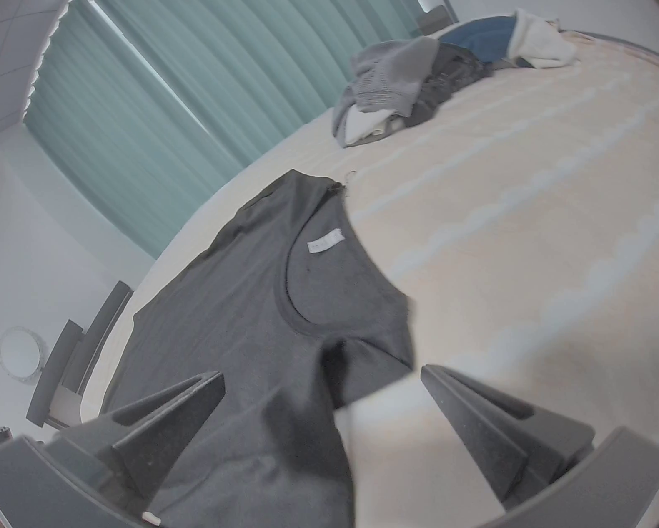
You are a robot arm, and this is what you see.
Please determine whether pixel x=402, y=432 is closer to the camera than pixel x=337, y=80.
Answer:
yep
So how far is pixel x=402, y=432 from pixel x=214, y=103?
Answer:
Pixel x=402, y=432 and pixel x=214, y=103 sit about 180.6cm from each other.
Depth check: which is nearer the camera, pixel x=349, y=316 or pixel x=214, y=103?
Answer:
Of the two, pixel x=349, y=316 and pixel x=214, y=103, the one nearest the camera is pixel x=349, y=316.
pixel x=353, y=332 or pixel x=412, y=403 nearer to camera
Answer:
For pixel x=353, y=332 versus pixel x=412, y=403, closer to the camera is pixel x=412, y=403.
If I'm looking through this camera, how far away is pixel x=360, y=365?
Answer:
The estimated depth of pixel x=360, y=365 from the camera is 10.3cm.
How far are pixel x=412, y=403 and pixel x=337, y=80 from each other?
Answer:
Pixel x=337, y=80 lies at a distance from pixel x=412, y=403 of about 164.3cm.
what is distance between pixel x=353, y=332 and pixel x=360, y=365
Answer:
A string stretched from pixel x=353, y=332 to pixel x=360, y=365 would measure 2.0cm.
